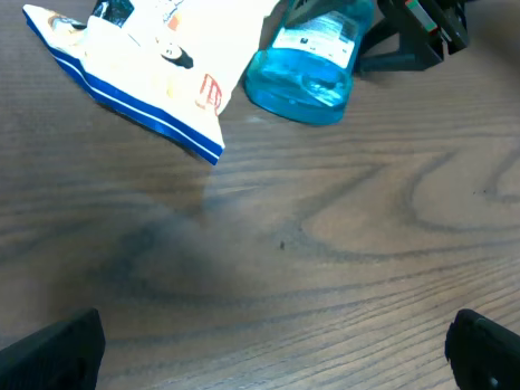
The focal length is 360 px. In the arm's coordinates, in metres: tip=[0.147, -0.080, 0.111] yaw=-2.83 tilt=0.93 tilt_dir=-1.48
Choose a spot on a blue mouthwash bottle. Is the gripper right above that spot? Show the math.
Blue mouthwash bottle: at (299, 79)
Spot straight below the gripper: (209, 351)
Error right in the picture: about 0.042 m
Error up in the picture: about 0.175 m
Picture right, in the arm's axes = (cos(yaw), sin(yaw)) = (cos(-2.83), sin(-2.83)) = (-0.952, -0.307)
Picture up, in the arm's axes = (-sin(yaw), cos(yaw)) = (0.307, -0.952)
Move = error right * picture right + error up * picture up = 0.042 * (-0.952, -0.307) + 0.175 * (0.307, -0.952) = (0.014, -0.179) m
Goal = tip + move = (0.147, -0.080) + (0.014, -0.179) = (0.161, -0.259) m
Distance to move = sqrt(0.014^2 + (-0.179)^2) = 0.180 m
Lined up (within 0.02 m)? 0.180 >= 0.02, so no
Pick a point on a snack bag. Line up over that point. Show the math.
Snack bag: at (157, 54)
Spot straight below the gripper: (209, 351)
Error right in the picture: about -0.051 m
Error up in the picture: about 0.153 m
Picture right, in the arm's axes = (cos(yaw), sin(yaw)) = (cos(-2.83), sin(-2.83)) = (-0.952, -0.307)
Picture up, in the arm's axes = (-sin(yaw), cos(yaw)) = (0.307, -0.952)
Move = error right * picture right + error up * picture up = -0.051 * (-0.952, -0.307) + 0.153 * (0.307, -0.952) = (0.096, -0.130) m
Goal = tip + move = (0.147, -0.080) + (0.096, -0.130) = (0.243, -0.210) m
Distance to move = sqrt(0.096^2 + (-0.130)^2) = 0.162 m
Lined up to begin with (within 0.02 m)? 0.162 >= 0.02, so no
